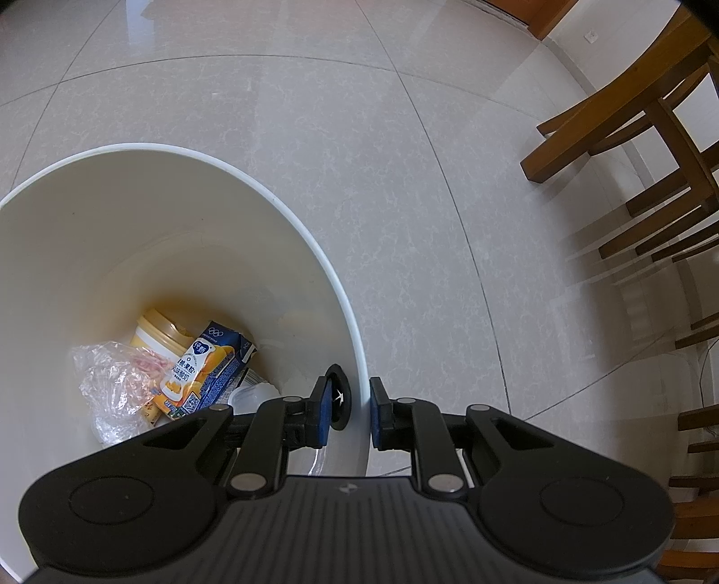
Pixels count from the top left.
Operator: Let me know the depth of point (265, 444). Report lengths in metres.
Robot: Approximately 0.07m.
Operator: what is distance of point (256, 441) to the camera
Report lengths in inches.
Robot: Approximately 3in.
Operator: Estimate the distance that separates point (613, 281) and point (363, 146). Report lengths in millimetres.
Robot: Approximately 660mm.
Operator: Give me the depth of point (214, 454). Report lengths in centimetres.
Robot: Approximately 7cm.
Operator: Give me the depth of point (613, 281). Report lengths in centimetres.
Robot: Approximately 64cm.
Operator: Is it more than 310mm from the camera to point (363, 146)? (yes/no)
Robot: Yes.
